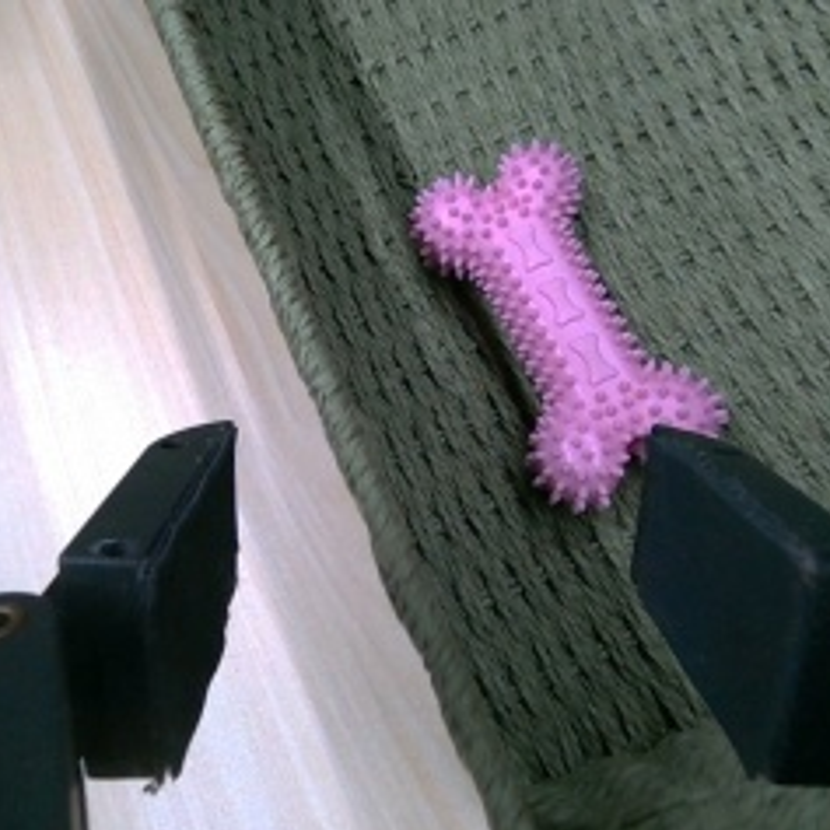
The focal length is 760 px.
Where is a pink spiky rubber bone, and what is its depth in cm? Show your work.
Location: (495, 236)
Edge pixels: (463, 177), (636, 453)
Span in the image = √((636 - 463)² + (453 - 177)²) = 326 px
Actual span ≈ 10.4 cm
Depth = focal length × actual span / span in the image = 760 × 10.4 / 326 = 24.2 cm
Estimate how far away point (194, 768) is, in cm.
23.9
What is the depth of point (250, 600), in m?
0.251
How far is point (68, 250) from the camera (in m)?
0.299
